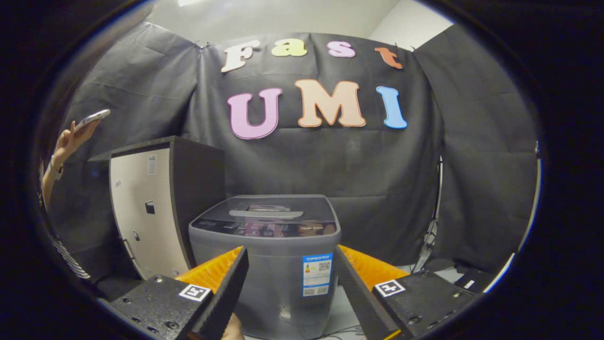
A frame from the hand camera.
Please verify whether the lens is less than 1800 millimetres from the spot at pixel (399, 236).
yes
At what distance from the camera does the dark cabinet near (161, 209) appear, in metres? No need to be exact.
0.32 metres
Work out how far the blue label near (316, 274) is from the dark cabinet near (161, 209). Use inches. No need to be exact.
16 inches
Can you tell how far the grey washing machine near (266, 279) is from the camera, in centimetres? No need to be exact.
31 centimetres
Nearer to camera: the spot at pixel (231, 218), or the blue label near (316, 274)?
the blue label near (316, 274)
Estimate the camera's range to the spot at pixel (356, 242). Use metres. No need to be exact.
0.78 metres
